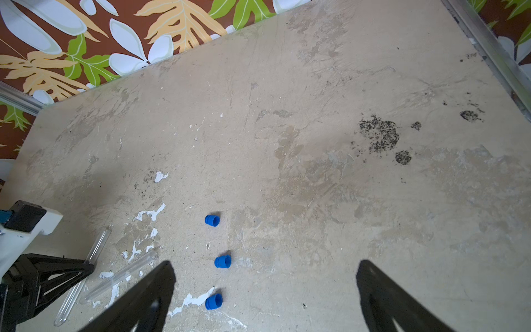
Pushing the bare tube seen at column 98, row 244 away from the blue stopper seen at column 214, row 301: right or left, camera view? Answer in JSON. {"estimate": "left"}
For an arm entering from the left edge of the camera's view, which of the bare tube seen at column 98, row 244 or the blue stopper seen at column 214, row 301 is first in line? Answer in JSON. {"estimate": "the bare tube"}
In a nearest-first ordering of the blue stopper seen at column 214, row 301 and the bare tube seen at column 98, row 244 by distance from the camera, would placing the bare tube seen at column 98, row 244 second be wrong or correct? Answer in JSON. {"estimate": "correct"}
